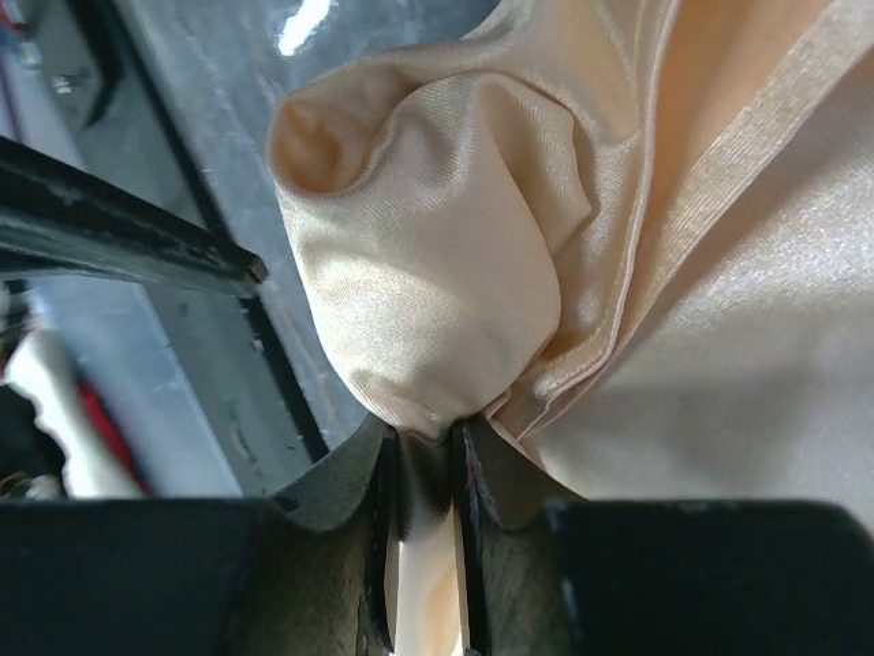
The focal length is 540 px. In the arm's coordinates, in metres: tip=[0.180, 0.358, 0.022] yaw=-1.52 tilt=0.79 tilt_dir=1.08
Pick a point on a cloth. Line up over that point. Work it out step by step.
Cloth: at (581, 222)
Spot straight below the gripper: (455, 384)
Error right in the image ≈ 0.037 m
Error up in the image ≈ 0.058 m
Image right, in the arm's axes = (cos(yaw), sin(yaw)) = (cos(-1.52), sin(-1.52)) = (0.051, -0.999)
Image up, in the arm's axes = (-sin(yaw), cos(yaw)) = (0.999, 0.051)
Move = error right × image right + error up × image up = 0.037 × (0.051, -0.999) + 0.058 × (0.999, 0.051) = (0.060, -0.034) m
Target = tip + move = (0.180, 0.358) + (0.060, -0.034) = (0.240, 0.324) m
Length of the move = √(0.060² + (-0.034)²) = 0.069 m
Lined up before the move (within 0.02 m)? 0.069 ≥ 0.02, so no
